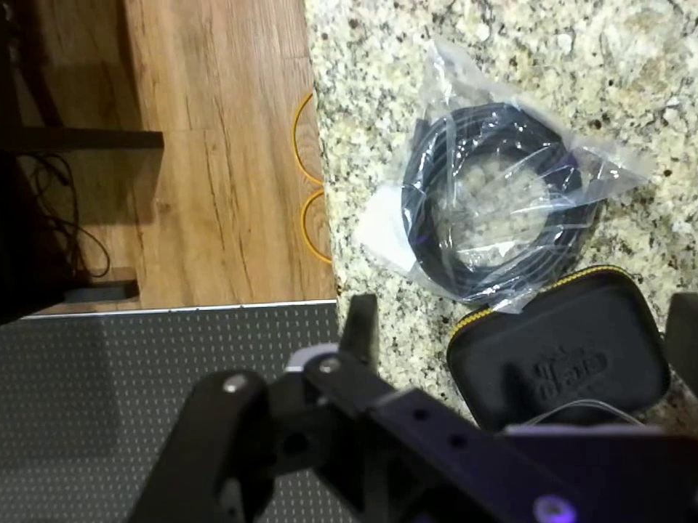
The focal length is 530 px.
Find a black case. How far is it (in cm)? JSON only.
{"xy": [560, 353], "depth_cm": 34.3}
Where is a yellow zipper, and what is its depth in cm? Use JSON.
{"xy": [573, 277], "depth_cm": 36.5}
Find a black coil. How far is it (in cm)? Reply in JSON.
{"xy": [486, 131], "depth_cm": 36.9}
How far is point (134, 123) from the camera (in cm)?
131.8
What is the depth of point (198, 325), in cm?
136.6
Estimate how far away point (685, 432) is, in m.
0.407
